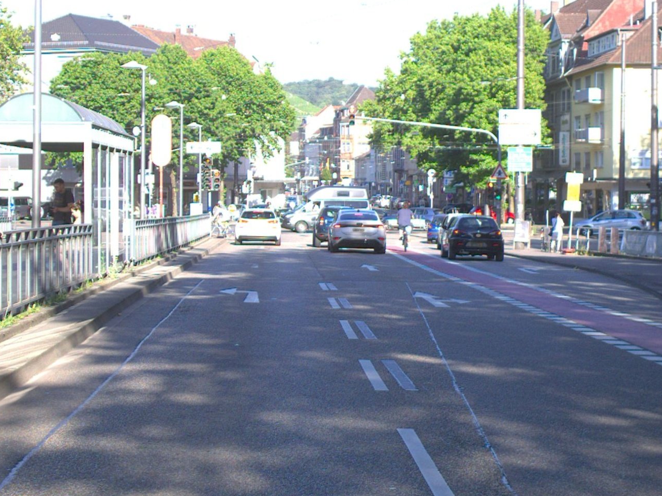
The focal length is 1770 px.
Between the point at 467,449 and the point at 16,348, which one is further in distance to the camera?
the point at 16,348

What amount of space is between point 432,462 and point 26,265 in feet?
31.0

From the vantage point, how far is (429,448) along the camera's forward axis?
1135 centimetres

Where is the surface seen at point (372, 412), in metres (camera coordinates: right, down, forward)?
(0.31, 1.23, 13.29)

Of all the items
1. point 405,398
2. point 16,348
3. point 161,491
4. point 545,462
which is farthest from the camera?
point 16,348

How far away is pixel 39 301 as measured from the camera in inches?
807

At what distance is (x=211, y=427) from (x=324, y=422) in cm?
89

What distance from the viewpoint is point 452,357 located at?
18.2 meters

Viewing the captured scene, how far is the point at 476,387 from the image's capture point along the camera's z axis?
49.8 feet

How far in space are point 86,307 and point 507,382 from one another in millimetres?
8107

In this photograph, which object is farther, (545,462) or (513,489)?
(545,462)

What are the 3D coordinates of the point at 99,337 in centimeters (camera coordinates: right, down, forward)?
(-261, 100, 1990)

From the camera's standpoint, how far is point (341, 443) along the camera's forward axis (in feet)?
37.9

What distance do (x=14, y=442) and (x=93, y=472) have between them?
1.37m

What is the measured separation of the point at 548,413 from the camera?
1352 cm

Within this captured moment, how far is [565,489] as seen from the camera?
385 inches

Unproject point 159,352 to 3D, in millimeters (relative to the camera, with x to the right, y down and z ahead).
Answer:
(-1756, 1061, 18092)

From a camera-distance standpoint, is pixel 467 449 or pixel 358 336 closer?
pixel 467 449

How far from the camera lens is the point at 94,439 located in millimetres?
11664

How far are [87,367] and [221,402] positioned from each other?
10.3ft

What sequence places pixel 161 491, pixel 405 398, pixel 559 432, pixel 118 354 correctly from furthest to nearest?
pixel 118 354 > pixel 405 398 > pixel 559 432 > pixel 161 491

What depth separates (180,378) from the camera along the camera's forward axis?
15581 millimetres

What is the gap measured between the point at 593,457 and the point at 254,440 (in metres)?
2.19
